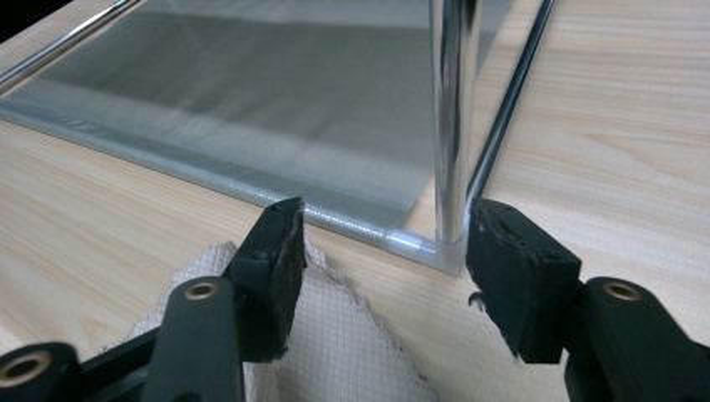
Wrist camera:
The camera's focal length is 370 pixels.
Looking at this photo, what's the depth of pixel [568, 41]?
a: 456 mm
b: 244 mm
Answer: b: 244 mm
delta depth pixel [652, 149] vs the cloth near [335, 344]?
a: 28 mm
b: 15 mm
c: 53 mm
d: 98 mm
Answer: a: 28 mm
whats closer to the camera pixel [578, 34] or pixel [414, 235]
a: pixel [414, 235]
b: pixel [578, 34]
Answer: a: pixel [414, 235]
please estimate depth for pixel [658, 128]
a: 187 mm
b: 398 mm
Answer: a: 187 mm
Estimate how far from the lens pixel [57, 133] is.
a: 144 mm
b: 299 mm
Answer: b: 299 mm
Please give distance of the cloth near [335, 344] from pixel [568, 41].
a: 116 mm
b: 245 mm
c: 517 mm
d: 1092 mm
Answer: b: 245 mm
